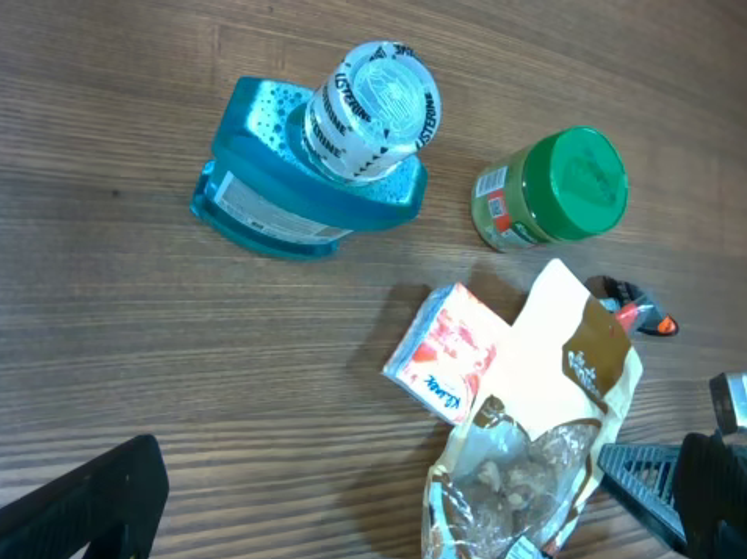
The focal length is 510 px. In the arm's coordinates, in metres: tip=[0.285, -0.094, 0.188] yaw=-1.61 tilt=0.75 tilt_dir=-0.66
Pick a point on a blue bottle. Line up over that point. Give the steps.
Blue bottle: at (315, 174)
Going straight down, the gripper lands at: (240, 387)
Offset right in the image ≈ -0.003 m
Offset up in the image ≈ 0.076 m
Image right, in the arm's axes = (cos(yaw), sin(yaw)) = (cos(-1.61), sin(-1.61)) = (-0.039, -0.999)
Image up, in the arm's axes = (-sin(yaw), cos(yaw)) = (0.999, -0.039)
Move = offset right · image right + offset up · image up = -0.003 · (-0.039, -0.999) + 0.076 · (0.999, -0.039) = (0.076, 0.000) m
Target = tip + move = (0.285, -0.094) + (0.076, 0.000) = (0.361, -0.094) m
Distance to move = √(0.076² + 0.000²) = 0.076 m
Lined up before moving (within 0.02 m)? 0.076 ≥ 0.02, so no
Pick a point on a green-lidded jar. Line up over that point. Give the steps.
Green-lidded jar: at (552, 194)
Going straight down, the gripper lands at: (240, 387)
Offset right in the image ≈ 0.151 m
Offset up in the image ≈ 0.109 m
Image right, in the arm's axes = (cos(yaw), sin(yaw)) = (cos(-1.61), sin(-1.61)) = (-0.039, -0.999)
Image up, in the arm's axes = (-sin(yaw), cos(yaw)) = (0.999, -0.039)
Move = offset right · image right + offset up · image up = 0.151 · (-0.039, -0.999) + 0.109 · (0.999, -0.039) = (0.103, -0.155) m
Target = tip + move = (0.285, -0.094) + (0.103, -0.155) = (0.388, -0.249) m
Distance to move = √(0.103² + (-0.155)²) = 0.186 m
Lined up before moving (within 0.02 m)? 0.186 ≥ 0.02, so no
